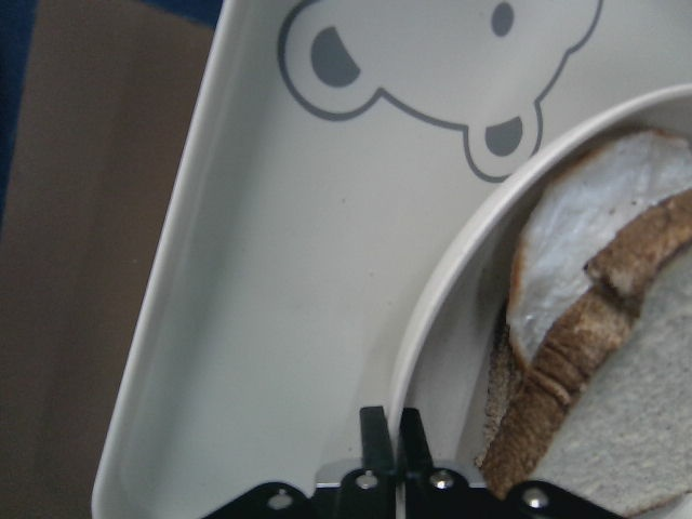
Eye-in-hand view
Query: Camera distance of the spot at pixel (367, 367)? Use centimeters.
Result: 19.0
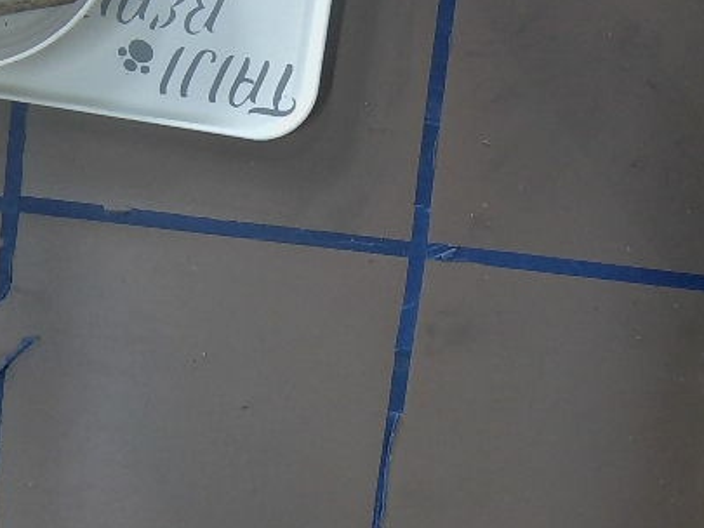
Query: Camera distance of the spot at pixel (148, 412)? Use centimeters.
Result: 49.0
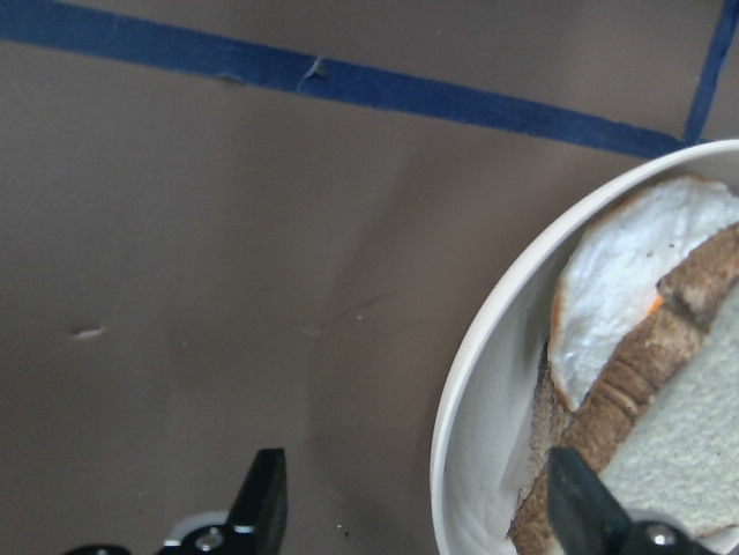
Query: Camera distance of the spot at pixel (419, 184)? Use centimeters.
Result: 15.9
